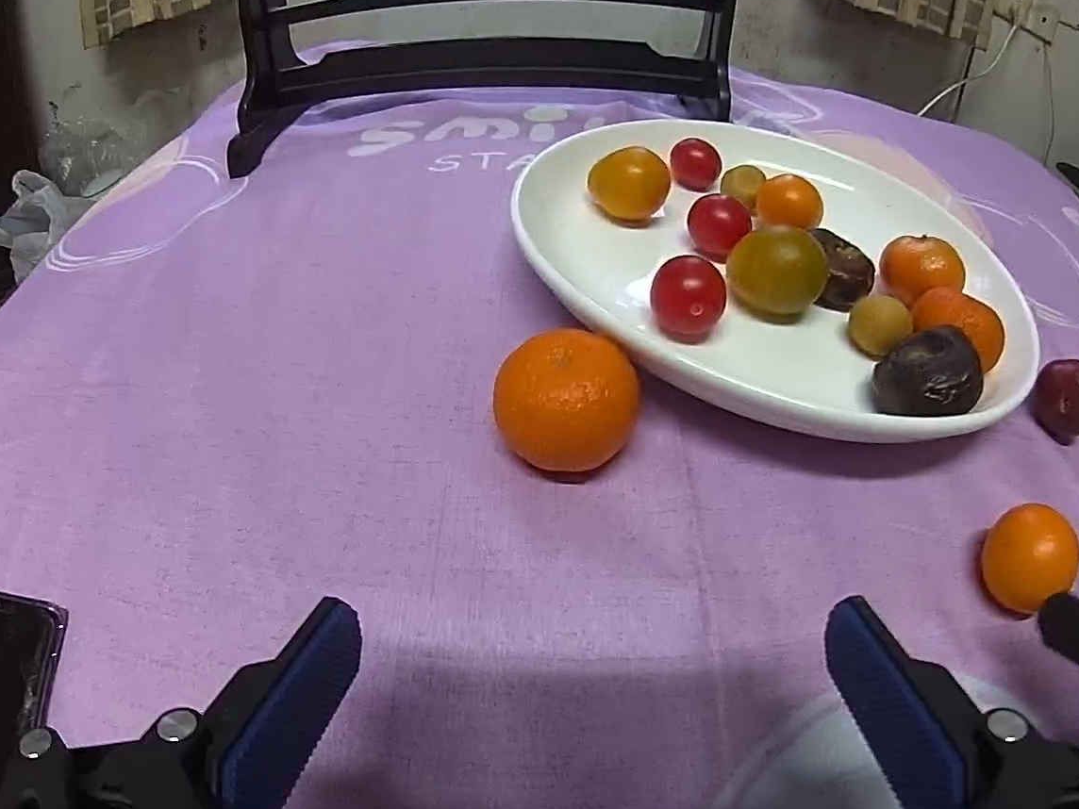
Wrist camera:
> Which is closest to the camera between the white plate at (789, 408) and the dark red fruit at (1066, 397)?
The white plate
> Checking: how far is the smooth orange fruit at (1028, 558) from the mandarin at (566, 400)?
Approximately 0.157 m
> Is the width of the mandarin at (566, 400) above 0.02 m? Reply YES or NO.
YES
